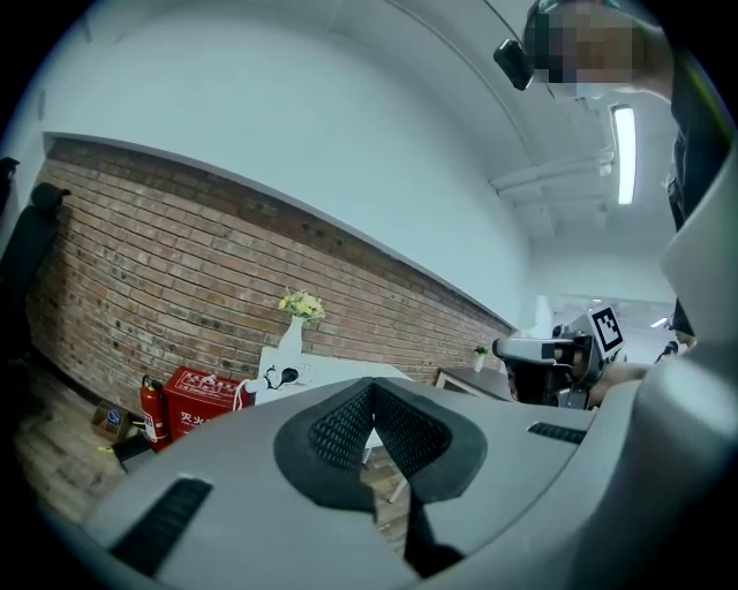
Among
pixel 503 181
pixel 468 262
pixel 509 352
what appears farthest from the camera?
pixel 503 181

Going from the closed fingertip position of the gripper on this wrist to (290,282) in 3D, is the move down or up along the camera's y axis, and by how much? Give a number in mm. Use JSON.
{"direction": "up", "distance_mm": 108}

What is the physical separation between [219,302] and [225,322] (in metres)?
0.09

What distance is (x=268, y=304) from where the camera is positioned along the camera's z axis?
0.74 m

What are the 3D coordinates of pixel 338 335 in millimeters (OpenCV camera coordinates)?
(-169, 228, 926)

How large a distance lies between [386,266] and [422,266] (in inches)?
8.59

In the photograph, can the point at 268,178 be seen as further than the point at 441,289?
No

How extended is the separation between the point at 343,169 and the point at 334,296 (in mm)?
635

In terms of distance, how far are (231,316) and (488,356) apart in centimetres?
261.1

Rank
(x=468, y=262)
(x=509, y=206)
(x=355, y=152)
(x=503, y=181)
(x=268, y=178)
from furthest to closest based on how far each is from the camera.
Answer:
(x=509, y=206) → (x=503, y=181) → (x=468, y=262) → (x=355, y=152) → (x=268, y=178)

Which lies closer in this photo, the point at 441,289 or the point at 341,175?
the point at 341,175

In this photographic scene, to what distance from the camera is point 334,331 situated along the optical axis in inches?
35.98

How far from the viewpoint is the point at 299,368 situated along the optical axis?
52.8cm

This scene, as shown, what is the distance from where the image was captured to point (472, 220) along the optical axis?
129.4cm

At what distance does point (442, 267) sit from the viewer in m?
1.11

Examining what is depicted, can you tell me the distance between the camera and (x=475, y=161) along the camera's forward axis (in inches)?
52.66

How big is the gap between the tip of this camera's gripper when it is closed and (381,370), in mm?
929

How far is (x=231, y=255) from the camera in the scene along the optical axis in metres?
0.64

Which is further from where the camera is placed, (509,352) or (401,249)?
(401,249)

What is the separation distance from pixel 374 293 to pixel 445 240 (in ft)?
2.05

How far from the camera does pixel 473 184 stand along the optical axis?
1.30 m

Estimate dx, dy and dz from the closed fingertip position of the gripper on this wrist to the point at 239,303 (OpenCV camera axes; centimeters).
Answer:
(-58.8, -1.1, 56.1)

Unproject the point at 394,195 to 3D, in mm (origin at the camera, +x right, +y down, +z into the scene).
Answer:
(141, -547, 879)

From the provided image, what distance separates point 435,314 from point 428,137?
1.36 meters

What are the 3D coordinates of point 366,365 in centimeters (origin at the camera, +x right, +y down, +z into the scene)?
(-1.9, 41.2, 95.5)

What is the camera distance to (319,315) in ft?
2.45

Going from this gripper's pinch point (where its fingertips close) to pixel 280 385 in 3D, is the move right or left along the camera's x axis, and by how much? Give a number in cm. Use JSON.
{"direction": "left", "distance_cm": 27.2}
